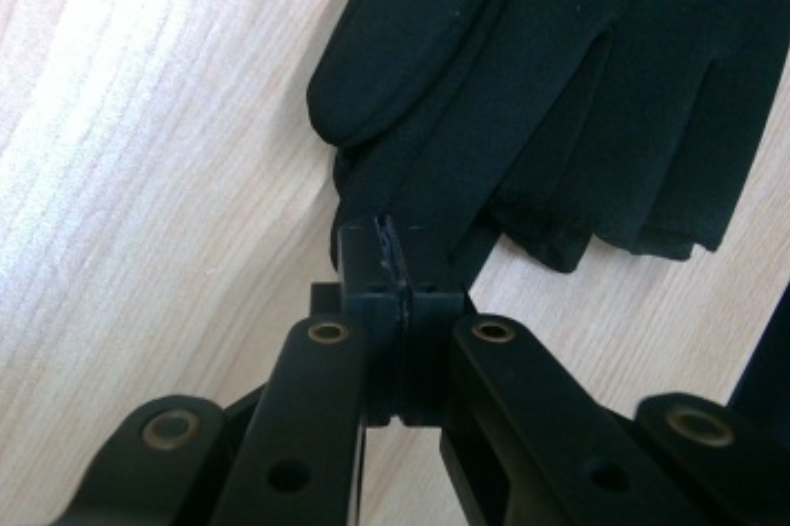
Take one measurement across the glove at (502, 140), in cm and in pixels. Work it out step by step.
Actual size ≈ 10.5 cm
Opposite edges: (327, 140), (757, 140)
Apparent size = 757 - 327 = 430 px
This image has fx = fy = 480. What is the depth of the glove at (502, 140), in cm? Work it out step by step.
Distance = focal length · actual size / apparent size = 480 · 10.5 / 430 = 11.7 cm
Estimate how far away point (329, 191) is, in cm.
12.6
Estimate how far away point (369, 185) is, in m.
0.104
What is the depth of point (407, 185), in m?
0.103
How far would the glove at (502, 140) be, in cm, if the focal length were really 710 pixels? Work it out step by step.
Distance = focal length · actual size / apparent size = 710 · 10.5 / 430 = 17.3 cm
